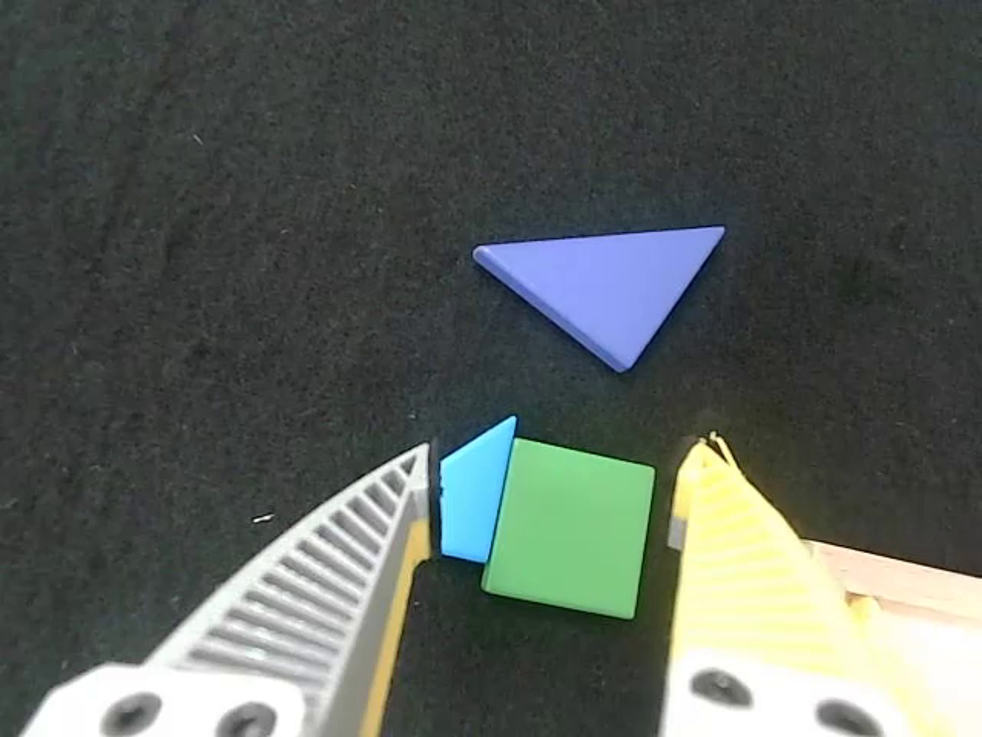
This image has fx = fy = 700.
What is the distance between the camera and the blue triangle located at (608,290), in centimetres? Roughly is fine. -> ~17 centimetres.
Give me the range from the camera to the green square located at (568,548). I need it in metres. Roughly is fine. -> ~0.16 metres.
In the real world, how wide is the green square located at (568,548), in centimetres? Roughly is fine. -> ~3 centimetres.
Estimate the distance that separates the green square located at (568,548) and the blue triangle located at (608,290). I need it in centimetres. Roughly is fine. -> ~6 centimetres.
